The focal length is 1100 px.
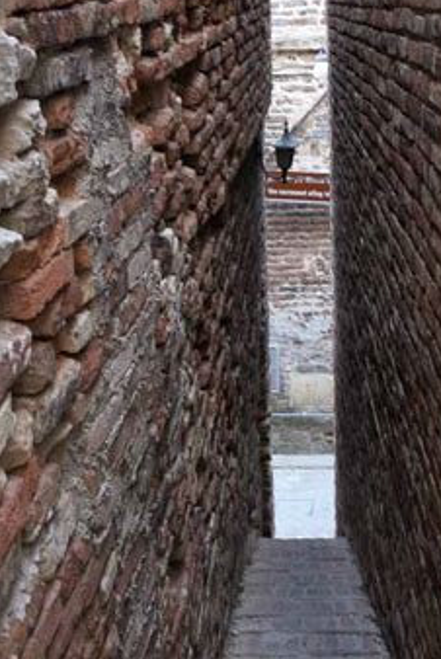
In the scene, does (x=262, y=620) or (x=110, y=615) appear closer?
(x=110, y=615)

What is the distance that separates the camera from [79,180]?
234 centimetres

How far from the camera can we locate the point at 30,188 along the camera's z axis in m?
1.95

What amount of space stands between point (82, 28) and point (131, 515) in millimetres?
1229

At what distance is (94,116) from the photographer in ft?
8.04

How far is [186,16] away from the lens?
3805 millimetres

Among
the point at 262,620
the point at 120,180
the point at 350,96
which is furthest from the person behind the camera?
the point at 350,96

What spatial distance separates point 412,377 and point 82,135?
79.3 inches

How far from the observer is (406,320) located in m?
4.12

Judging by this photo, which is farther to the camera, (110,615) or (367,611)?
(367,611)

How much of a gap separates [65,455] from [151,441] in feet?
2.81

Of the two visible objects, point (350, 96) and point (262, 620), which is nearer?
point (262, 620)

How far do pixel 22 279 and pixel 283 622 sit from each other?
159 inches

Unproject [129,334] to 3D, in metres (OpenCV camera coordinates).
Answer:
(-0.23, 0.01, 2.80)

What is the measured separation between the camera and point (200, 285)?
4.07m

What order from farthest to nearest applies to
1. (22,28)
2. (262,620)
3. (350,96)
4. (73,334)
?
(350,96), (262,620), (73,334), (22,28)

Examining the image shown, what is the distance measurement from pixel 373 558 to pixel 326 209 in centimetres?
751

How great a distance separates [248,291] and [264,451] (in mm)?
1683

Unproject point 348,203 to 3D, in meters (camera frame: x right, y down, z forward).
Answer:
(0.84, -0.83, 7.22)

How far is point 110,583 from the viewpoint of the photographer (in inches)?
102

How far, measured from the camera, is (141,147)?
2.93 m

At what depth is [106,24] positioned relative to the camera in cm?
250

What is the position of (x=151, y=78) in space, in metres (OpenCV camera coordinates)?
(-0.19, -0.70, 3.04)
